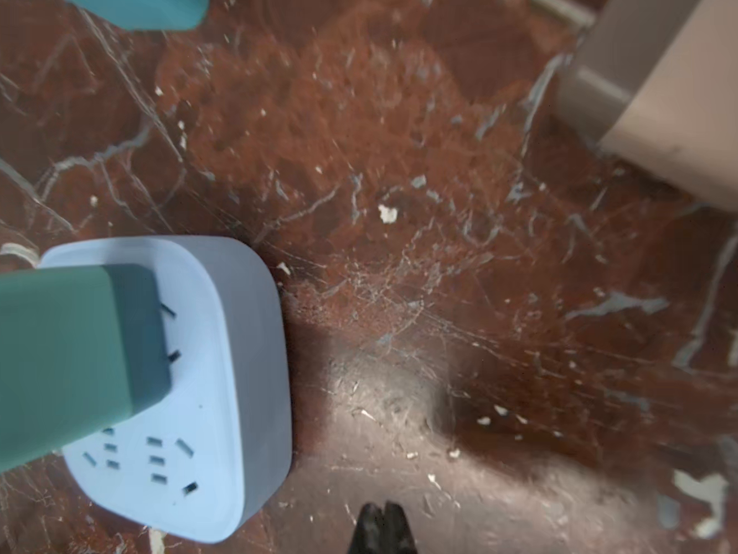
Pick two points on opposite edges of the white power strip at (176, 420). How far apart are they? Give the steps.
Physical span ≈ 9.5 cm
Opposite edges: (153, 237), (192, 539)
Span in the image = √((192 − 153)² + (539 − 237)²) = 305 px
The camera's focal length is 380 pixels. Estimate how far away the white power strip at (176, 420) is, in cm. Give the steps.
Distance from the camera = focal length × physical span ÷ span in the image = 380 × 9.5 ÷ 305 = 11.8 cm
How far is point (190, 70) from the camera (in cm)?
13.4
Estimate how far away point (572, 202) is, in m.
0.10
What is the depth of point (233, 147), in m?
0.13
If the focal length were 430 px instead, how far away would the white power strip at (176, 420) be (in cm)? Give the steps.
Distance from the camera = focal length × physical span ÷ span in the image = 430 × 9.5 ÷ 305 = 13.4 cm
